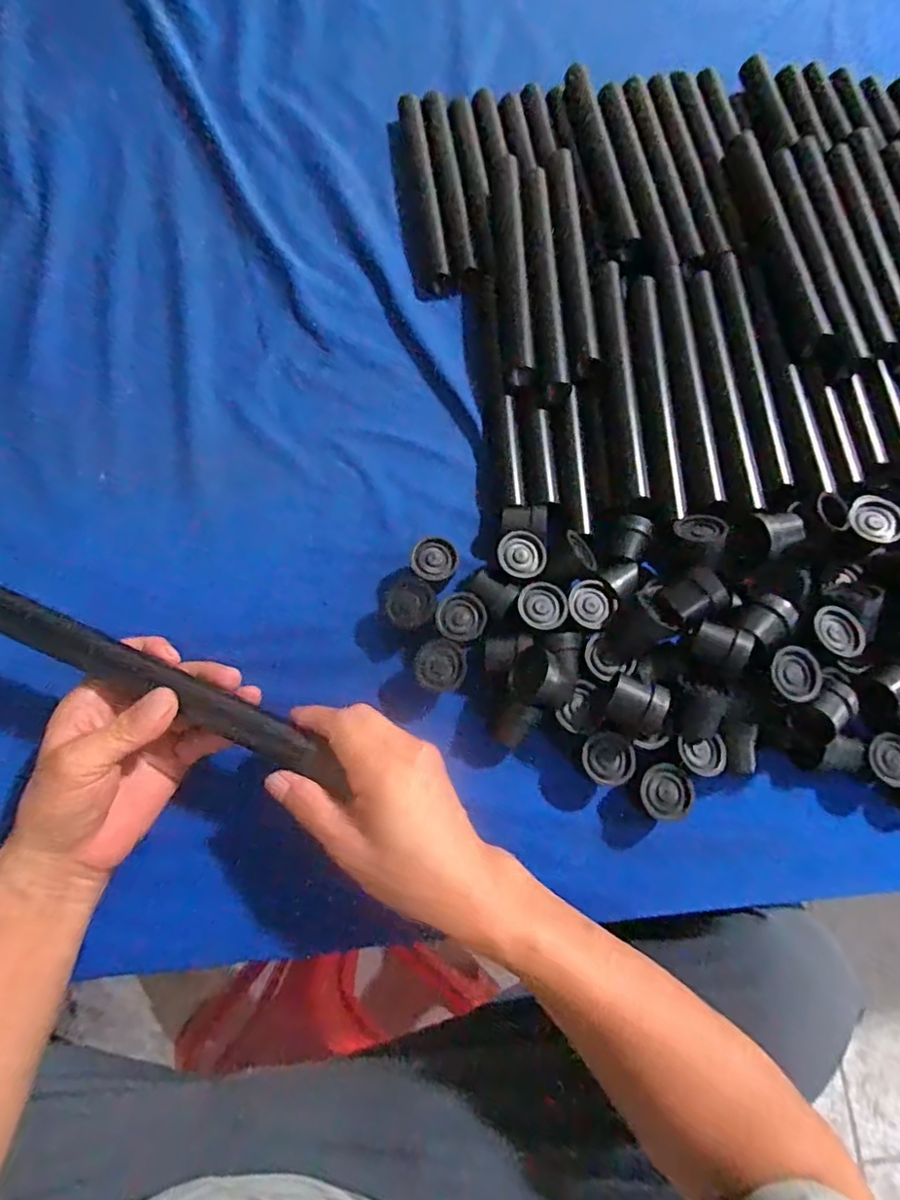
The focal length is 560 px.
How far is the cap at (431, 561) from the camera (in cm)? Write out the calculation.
Edge pixels: (409, 561), (459, 561)
True size ≈ 3.7 cm
Size in the image = 459 - 409 = 50 px
Depth = focal length * true size / size in the image = 560 * 3.7 / 50 = 41.4 cm
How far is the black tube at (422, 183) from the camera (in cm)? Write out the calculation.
Edge pixels: (407, 94), (443, 295)
True size ≈ 19.1 cm
Size in the image = sqrt((443 - 407)^2 + (295 - 94)^2) = 204 px
Depth = focal length * true size / size in the image = 560 * 19.1 / 204 = 52.4 cm
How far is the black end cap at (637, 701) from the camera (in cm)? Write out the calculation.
Edge pixels: (610, 696), (666, 717)
True size ≈ 3.9 cm
Size in the image = sqrt((666 - 610)^2 + (717 - 696)^2) = 60 px
Depth = focal length * true size / size in the image = 560 * 3.9 / 60 = 36.4 cm
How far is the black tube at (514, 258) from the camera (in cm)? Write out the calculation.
Edge pixels: (502, 158), (522, 385)
True size ≈ 19.8 cm
Size in the image = sqrt((522 - 502)^2 + (385 - 158)^2) = 228 px
Depth = focal length * true size / size in the image = 560 * 19.8 / 228 = 48.6 cm
